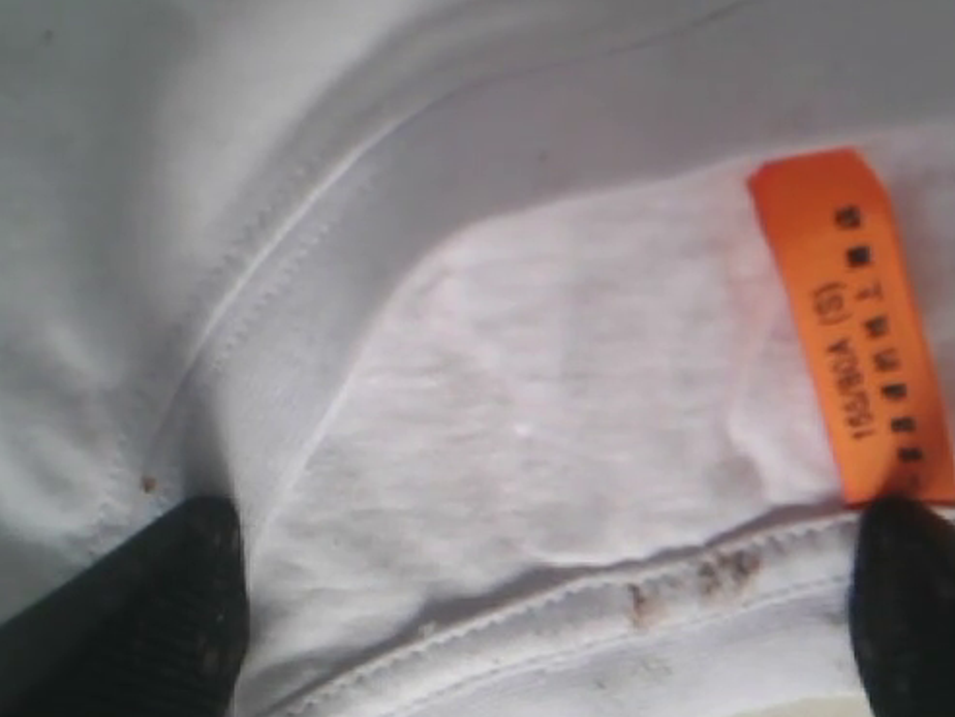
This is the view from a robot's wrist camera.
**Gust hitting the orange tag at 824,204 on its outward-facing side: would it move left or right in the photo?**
Left.

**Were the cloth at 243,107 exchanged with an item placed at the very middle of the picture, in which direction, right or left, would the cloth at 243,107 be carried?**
Right.

